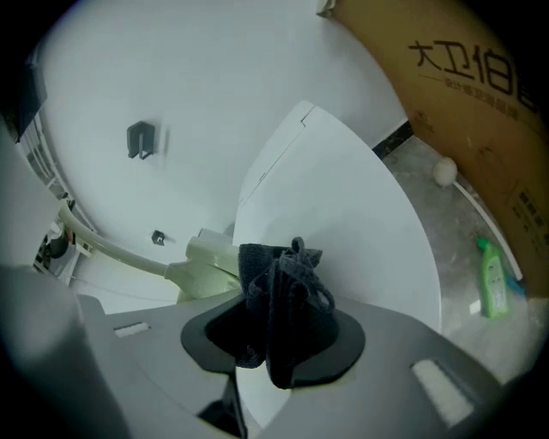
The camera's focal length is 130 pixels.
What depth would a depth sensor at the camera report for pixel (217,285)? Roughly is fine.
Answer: Roughly 130 mm
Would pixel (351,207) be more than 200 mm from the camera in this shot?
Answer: Nope
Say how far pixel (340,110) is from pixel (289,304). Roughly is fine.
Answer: Roughly 636 mm
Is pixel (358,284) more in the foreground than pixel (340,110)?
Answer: Yep
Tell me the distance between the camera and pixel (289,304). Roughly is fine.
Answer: Roughly 74 mm
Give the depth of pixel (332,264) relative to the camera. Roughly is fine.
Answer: Roughly 103 mm
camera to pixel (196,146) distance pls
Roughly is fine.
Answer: Roughly 503 mm
